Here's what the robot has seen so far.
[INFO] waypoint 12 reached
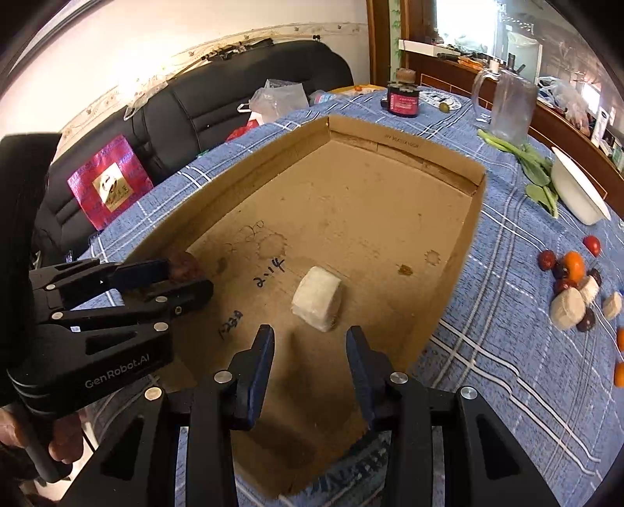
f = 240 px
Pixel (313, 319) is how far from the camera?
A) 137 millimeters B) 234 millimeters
A
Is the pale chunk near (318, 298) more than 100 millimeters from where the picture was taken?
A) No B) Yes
B
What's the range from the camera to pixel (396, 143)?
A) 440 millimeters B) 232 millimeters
B
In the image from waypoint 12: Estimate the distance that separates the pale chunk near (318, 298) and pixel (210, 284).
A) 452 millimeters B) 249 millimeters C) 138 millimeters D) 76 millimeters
D
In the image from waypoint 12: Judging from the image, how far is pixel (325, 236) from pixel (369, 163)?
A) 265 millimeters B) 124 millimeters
B
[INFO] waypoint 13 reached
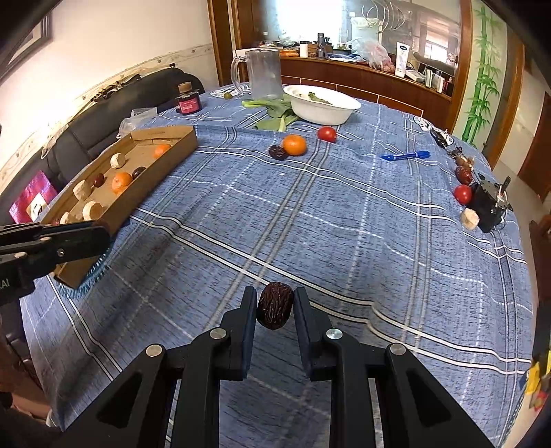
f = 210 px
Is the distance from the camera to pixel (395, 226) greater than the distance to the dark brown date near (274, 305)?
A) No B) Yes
B
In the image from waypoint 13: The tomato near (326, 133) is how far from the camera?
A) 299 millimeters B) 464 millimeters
A
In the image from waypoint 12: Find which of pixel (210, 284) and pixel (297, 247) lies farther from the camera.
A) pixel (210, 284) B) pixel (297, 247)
B
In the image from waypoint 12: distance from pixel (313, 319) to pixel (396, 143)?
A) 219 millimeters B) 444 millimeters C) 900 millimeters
A
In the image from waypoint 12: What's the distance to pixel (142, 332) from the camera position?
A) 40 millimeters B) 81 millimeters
B
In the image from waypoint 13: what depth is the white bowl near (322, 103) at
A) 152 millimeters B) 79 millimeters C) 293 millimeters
C
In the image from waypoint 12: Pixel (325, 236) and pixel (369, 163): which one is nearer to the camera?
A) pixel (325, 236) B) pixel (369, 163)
A
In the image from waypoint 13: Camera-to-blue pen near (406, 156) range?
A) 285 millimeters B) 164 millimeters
A
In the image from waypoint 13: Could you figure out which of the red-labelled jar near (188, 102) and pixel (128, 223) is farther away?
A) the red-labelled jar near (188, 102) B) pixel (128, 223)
A
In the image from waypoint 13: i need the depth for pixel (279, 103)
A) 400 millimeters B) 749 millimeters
A
